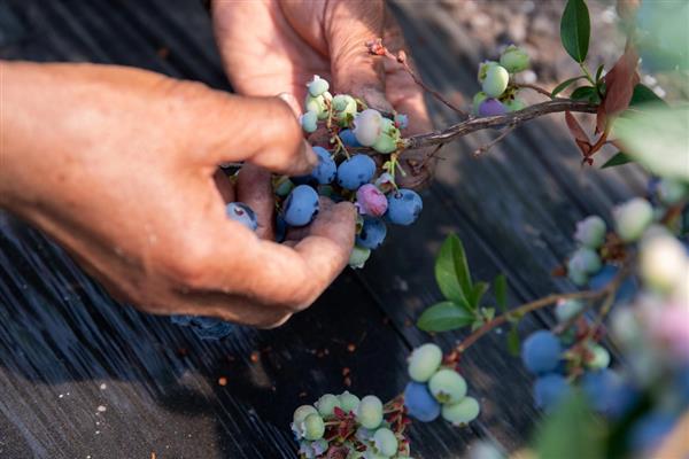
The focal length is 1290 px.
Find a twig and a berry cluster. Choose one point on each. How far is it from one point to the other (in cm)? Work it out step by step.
Twig: at (497, 122), depth ≈ 49.7 cm
Berry cluster: at (351, 168), depth ≈ 48.0 cm
Difference in the image plane ≈ 5.9 cm
Depth difference = 49.7 - 48.0 = 1.7 cm
Total distance = √(difference in the image plane² + depth difference²) = √(5.9² + 1.7²) = 6.1 cm
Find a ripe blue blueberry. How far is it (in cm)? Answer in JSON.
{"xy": [301, 205], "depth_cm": 47.1}
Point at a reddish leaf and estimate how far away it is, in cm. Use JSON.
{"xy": [621, 82], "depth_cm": 48.0}
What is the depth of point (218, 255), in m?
0.430
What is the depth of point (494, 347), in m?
0.608
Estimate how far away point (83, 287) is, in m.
0.599
